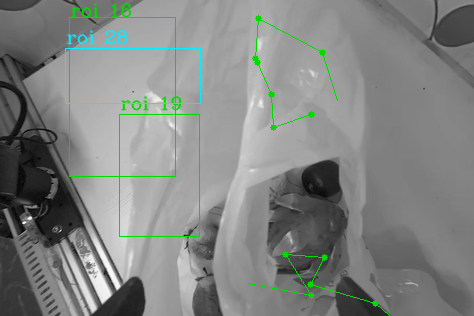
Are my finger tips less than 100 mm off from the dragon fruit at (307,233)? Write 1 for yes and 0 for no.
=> 0
